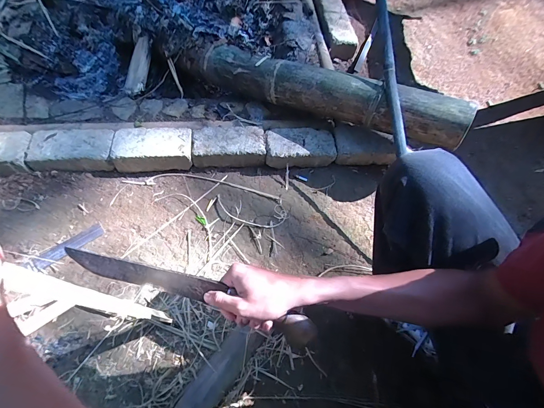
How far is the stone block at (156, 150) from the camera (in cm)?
84.1
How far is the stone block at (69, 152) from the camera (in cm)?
81.6
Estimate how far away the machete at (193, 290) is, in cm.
38.8
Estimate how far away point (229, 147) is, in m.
0.833
